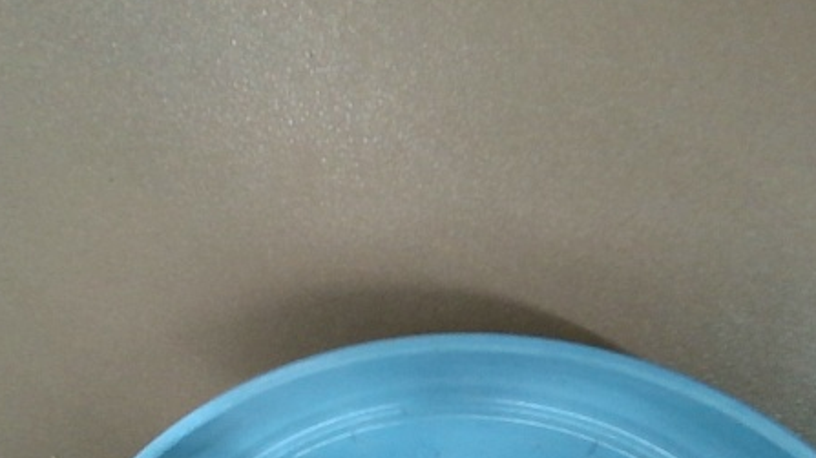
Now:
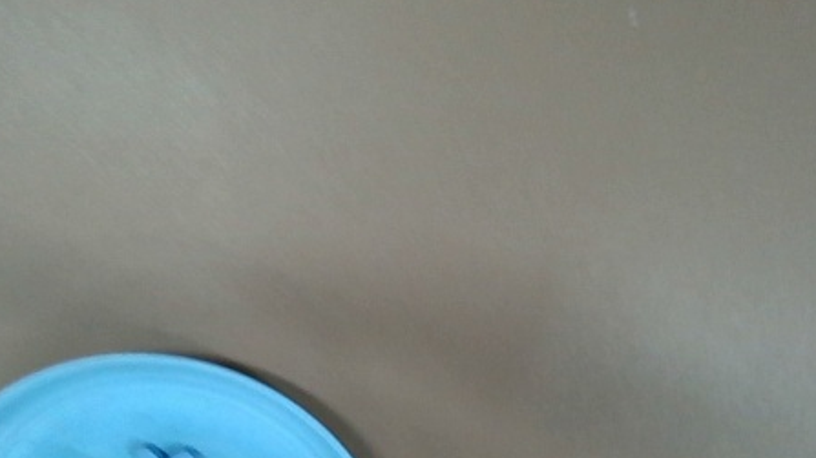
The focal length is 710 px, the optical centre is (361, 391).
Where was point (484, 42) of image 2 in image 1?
out of view
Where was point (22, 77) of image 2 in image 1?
out of view
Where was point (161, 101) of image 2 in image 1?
out of view
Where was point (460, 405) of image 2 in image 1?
out of view
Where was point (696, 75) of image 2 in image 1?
out of view
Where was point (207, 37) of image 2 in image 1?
out of view
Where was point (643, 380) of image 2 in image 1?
out of view
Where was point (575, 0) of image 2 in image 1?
out of view
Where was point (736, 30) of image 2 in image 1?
out of view
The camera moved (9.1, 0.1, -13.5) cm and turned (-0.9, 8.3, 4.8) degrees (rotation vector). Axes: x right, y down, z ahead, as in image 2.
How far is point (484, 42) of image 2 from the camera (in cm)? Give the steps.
Match in image 1: out of view, so can't triangulate
Estimated depth ≈ 26.7 cm
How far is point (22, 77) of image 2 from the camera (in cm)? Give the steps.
Match in image 1: out of view, so can't triangulate
Estimated depth ≈ 26.4 cm
